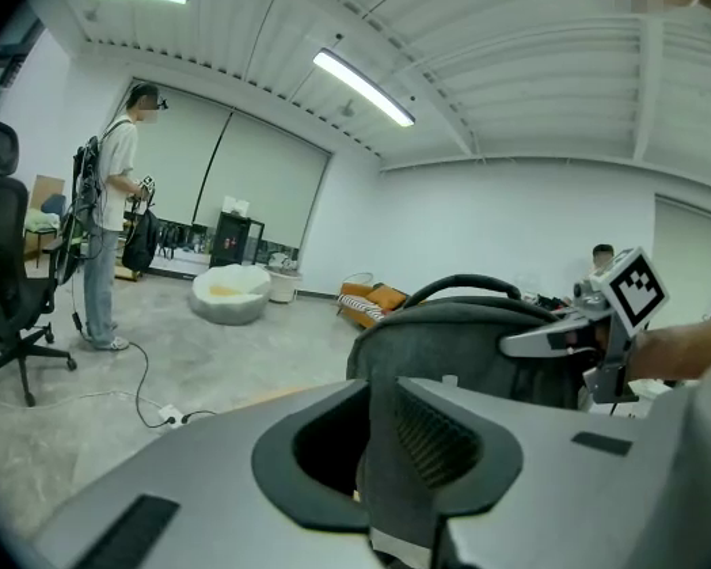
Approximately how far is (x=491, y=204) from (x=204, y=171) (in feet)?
11.859

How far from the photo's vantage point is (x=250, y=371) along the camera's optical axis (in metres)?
1.300

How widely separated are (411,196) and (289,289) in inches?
87.96

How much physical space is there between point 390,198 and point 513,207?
1.934m

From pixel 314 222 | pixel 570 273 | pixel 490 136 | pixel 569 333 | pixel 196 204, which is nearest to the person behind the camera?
pixel 569 333

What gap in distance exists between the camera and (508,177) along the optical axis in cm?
174.4

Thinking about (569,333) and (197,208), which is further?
(197,208)

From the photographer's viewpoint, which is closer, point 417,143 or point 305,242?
point 417,143

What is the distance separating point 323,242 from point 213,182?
6.017ft

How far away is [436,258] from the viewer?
2.393m

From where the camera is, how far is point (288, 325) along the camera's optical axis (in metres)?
2.209

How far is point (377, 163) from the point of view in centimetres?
333.9

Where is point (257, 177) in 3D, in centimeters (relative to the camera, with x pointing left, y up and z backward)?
(143.8, 152.3, -265.0)

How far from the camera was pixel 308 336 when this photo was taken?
2.112m

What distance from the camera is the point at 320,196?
308.0cm

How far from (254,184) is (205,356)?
7.905 ft

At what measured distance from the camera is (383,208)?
3276mm

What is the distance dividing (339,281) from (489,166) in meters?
2.856

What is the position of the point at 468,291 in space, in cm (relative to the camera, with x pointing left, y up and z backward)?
(-121.7, -7.5, -200.0)

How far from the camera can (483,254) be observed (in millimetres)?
1928

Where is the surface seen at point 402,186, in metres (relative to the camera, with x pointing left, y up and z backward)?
(-0.717, 1.560, -3.005)

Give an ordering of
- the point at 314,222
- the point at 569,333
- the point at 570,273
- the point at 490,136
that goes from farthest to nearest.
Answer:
the point at 314,222, the point at 490,136, the point at 570,273, the point at 569,333
